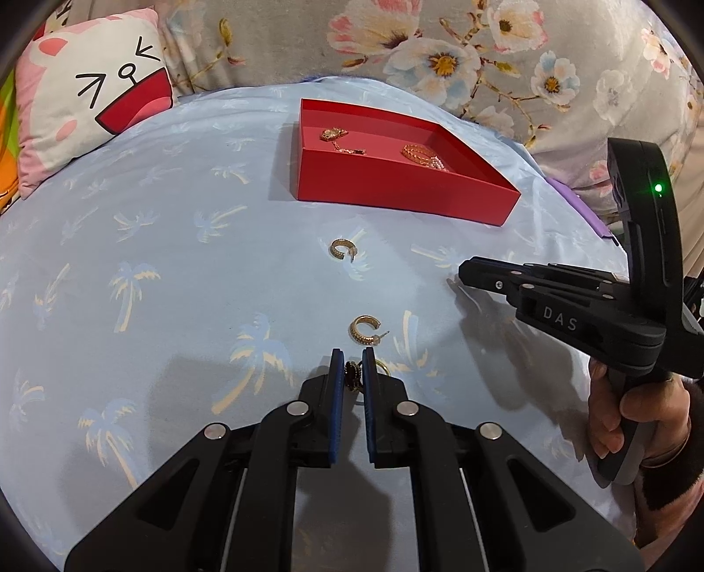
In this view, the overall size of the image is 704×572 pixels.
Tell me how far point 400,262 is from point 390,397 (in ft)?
0.419

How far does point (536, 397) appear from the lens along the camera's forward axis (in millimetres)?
141

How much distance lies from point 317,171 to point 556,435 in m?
0.270

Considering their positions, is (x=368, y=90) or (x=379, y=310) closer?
(x=379, y=310)

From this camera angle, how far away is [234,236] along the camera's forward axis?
18.1 cm

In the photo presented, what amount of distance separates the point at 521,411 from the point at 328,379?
0.129 m

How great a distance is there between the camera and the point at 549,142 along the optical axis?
53.2 cm

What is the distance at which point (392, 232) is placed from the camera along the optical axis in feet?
0.731

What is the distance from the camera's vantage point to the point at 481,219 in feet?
0.897

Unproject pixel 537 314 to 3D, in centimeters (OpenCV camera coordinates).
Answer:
(9.3, 1.5, 11.3)

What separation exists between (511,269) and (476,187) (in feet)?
0.396

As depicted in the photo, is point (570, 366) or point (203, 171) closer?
point (570, 366)

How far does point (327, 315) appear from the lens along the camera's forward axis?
0.505 feet

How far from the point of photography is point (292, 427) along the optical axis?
0.068 metres

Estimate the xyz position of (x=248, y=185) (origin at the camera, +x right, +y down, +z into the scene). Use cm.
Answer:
(-9.8, -9.5, 23.1)

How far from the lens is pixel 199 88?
42.0 cm

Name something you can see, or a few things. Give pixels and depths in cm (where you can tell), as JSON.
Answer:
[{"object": "flowery gray blanket", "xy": [440, 57]}, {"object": "blue bed sheet", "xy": [176, 273], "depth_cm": 14.8}, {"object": "black flower", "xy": [352, 375], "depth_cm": 12.7}]

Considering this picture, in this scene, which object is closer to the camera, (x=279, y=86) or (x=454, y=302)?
(x=454, y=302)
